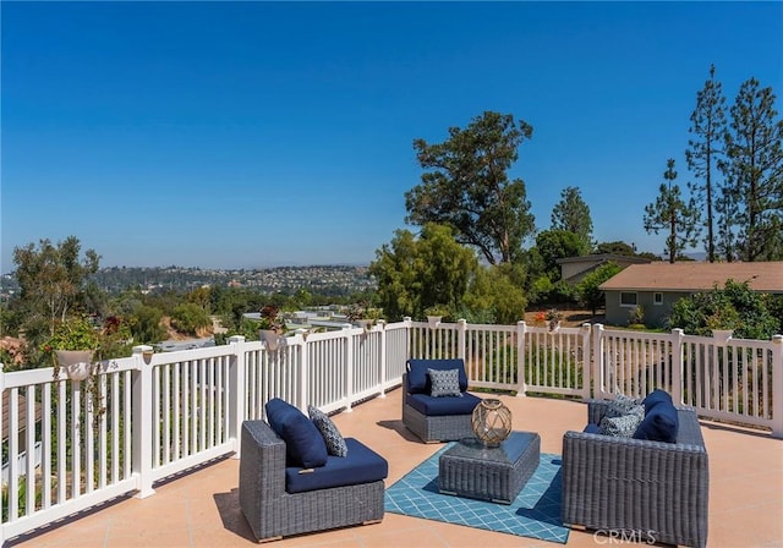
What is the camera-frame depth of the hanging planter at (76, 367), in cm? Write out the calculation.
Opposite edges: (56, 358), (93, 358)
Real size across the view ≈ 23.7 cm
Size in the image = 93 − 56 = 37 px
Focal length ≈ 540 px
Distance = focal length × real size / size in the image = 540 × 23.7 / 37 = 345.9 cm
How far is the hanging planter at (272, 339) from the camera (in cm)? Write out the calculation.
Opposite edges: (260, 340), (285, 340)
Real size across the view ≈ 25.2 cm
Size in the image = 285 − 260 = 25 px
Distance = focal length × real size / size in the image = 540 × 25.2 / 25 = 544.3 cm
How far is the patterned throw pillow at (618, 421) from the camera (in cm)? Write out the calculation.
Opposite edges: (599, 421), (642, 421)
Real size across the view ≈ 29.2 cm
Size in the image = 642 − 599 = 43 px
Distance = focal length × real size / size in the image = 540 × 29.2 / 43 = 366.7 cm
